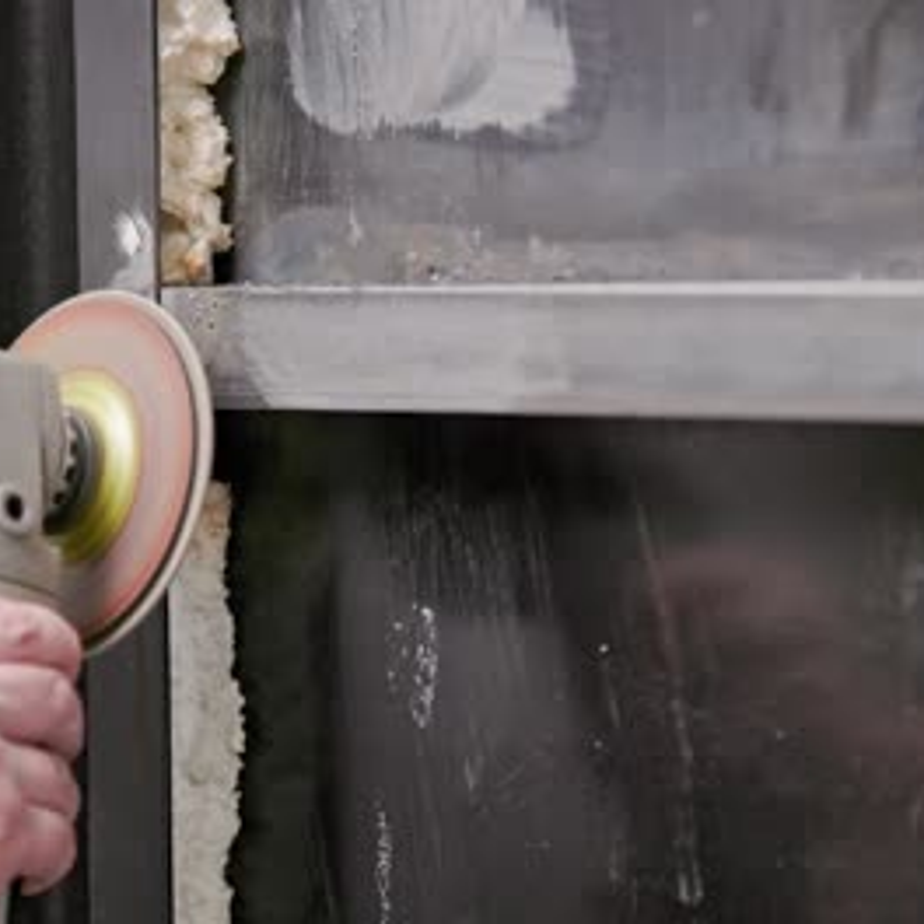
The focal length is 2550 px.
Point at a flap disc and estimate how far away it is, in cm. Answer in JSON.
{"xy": [124, 453], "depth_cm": 90.5}
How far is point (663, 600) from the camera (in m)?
0.904
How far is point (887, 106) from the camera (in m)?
0.853
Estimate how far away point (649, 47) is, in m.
0.887
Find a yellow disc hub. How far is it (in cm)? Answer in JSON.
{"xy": [99, 463], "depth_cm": 90.5}
